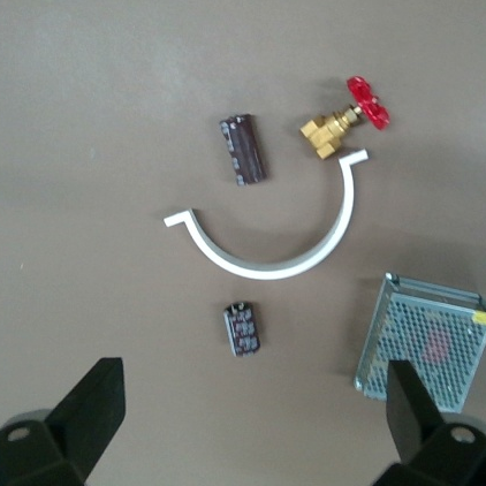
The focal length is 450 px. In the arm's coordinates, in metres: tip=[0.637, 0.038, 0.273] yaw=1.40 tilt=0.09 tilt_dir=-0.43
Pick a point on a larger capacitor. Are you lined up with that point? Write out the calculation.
Larger capacitor: pixel (242, 150)
Spot straight below the gripper: (280, 226)
Error right in the image ≈ -0.031 m
Error up in the image ≈ 0.077 m
Image right, in the arm's axes = (cos(yaw), sin(yaw)) = (cos(1.40), sin(1.40)) = (0.170, 0.985)
Image up, in the arm's axes = (-sin(yaw), cos(yaw)) = (-0.985, 0.170)
Move = error right × image right + error up × image up = -0.031 × (0.170, 0.985) + 0.077 × (-0.985, 0.170) = (-0.081, -0.017) m
Target = tip + move = (0.637, 0.038) + (-0.081, -0.017) = (0.556, 0.021) m
Distance to move = √((-0.081)² + (-0.017)²) = 0.083 m
Lined up (within 0.02 m)? 0.083 ≥ 0.02, so no
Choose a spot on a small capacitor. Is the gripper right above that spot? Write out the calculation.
Small capacitor: pixel (242, 329)
Spot straight below the gripper: (280, 226)
Error right in the image ≈ -0.038 m
Error up in the image ≈ -0.099 m
Image right, in the arm's axes = (cos(yaw), sin(yaw)) = (cos(1.40), sin(1.40)) = (0.170, 0.985)
Image up, in the arm's axes = (-sin(yaw), cos(yaw)) = (-0.985, 0.170)
Move = error right × image right + error up × image up = -0.038 × (0.170, 0.985) + (-0.099) × (-0.985, 0.170) = (0.091, -0.054) m
Target = tip + move = (0.637, 0.038) + (0.091, -0.054) = (0.728, -0.016) m
Distance to move = √(0.091² + (-0.054)²) = 0.106 m
Lined up (within 0.02 m)? 0.106 ≥ 0.02, so no
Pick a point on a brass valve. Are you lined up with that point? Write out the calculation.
Brass valve: pixel (347, 127)
Spot straight below the gripper: (280, 226)
Error right in the image ≈ 0.063 m
Error up in the image ≈ 0.095 m
Image right, in the arm's axes = (cos(yaw), sin(yaw)) = (cos(1.40), sin(1.40)) = (0.170, 0.985)
Image up, in the arm's axes = (-sin(yaw), cos(yaw)) = (-0.985, 0.170)
Move = error right × image right + error up × image up = 0.063 × (0.170, 0.985) + 0.095 × (-0.985, 0.170) = (-0.083, 0.078) m
Target = tip + move = (0.637, 0.038) + (-0.083, 0.078) = (0.554, 0.116) m
Distance to move = √((-0.083)² + 0.078²) = 0.114 m
Lined up (within 0.02 m)? 0.114 ≥ 0.02, so no
